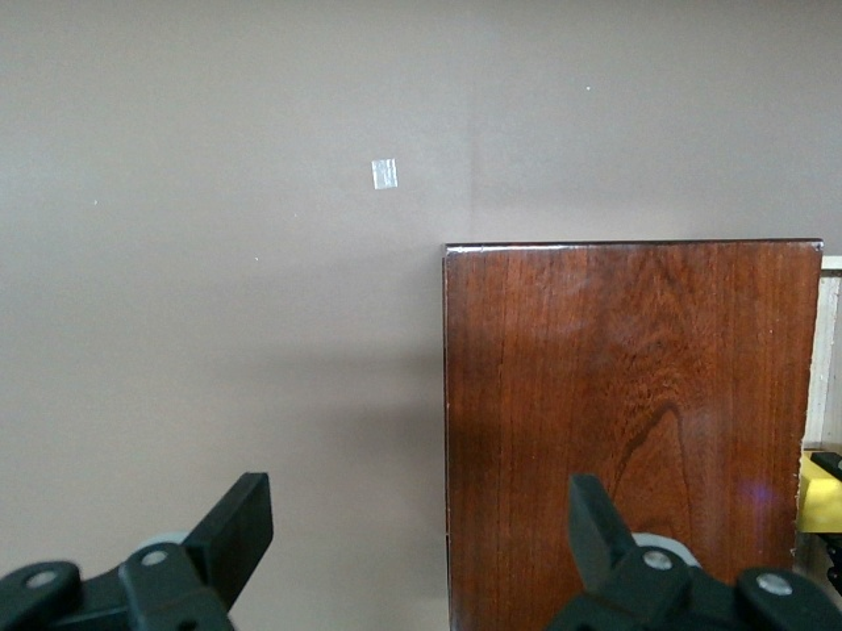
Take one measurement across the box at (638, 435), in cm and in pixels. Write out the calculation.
True size: about 25.5 cm
Edges: (445, 438), (803, 433)
Size in the image = sqrt((803 - 445)^2 + (438 - 433)^2) = 358 px
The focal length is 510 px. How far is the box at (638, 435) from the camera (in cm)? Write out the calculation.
Depth = focal length * true size / size in the image = 510 * 25.5 / 358 = 36.3 cm
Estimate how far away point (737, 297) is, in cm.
34.7
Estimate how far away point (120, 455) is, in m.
0.593
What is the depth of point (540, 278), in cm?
34.6
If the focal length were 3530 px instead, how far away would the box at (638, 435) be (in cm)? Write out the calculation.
Depth = focal length * true size / size in the image = 3530 * 25.5 / 358 = 251.4 cm
